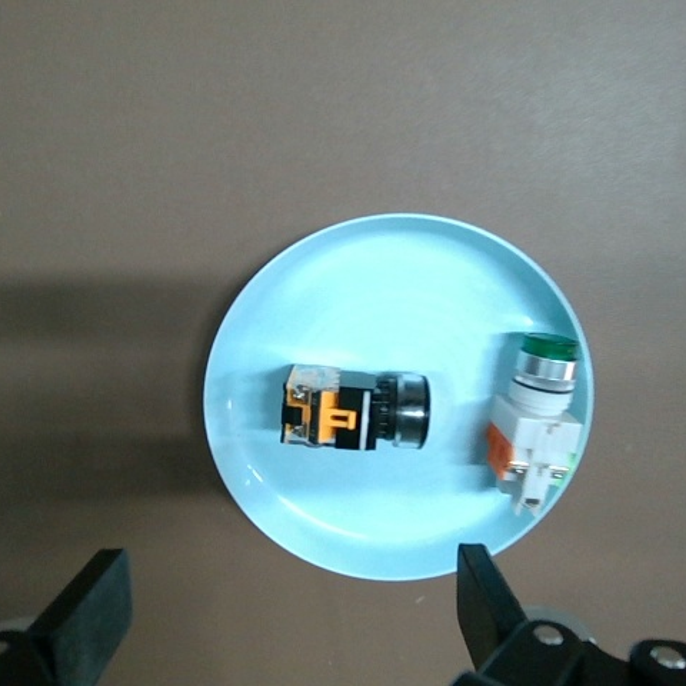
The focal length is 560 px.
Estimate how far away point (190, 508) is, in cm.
29.7
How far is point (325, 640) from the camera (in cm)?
31.8
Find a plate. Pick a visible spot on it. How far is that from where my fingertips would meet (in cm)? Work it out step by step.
Where the fingertips would meet: at (297, 558), depth ~ 16.4 cm
Plate: at (430, 296), depth ~ 26.6 cm
Forward = object depth - fingertip depth = 26.6 - 16.4 = 10.2 cm
Right of the fingertips ~ 5.8 cm
Down from the fingertips ~ -8.7 cm
Straight-line distance = sqrt(forward**2 + right**2 + down**2) = sqrt(10.2**2 + 5.8**2 + (-8.7)**2) = 14.6 cm
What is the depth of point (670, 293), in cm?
26.7
